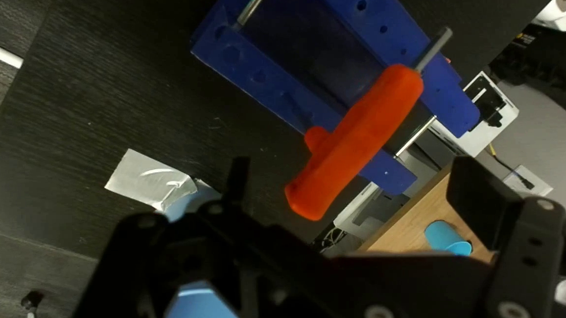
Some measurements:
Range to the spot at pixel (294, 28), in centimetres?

I'd estimate 26.2 centimetres.

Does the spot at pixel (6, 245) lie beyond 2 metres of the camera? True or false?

False

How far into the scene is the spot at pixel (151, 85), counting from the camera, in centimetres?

Around 28.7 centimetres.

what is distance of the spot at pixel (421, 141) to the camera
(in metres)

I'd say 1.162 metres.

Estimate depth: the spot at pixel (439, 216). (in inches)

32.1 inches, roughly.

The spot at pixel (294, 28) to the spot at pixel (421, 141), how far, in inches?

Estimated: 39.6 inches.

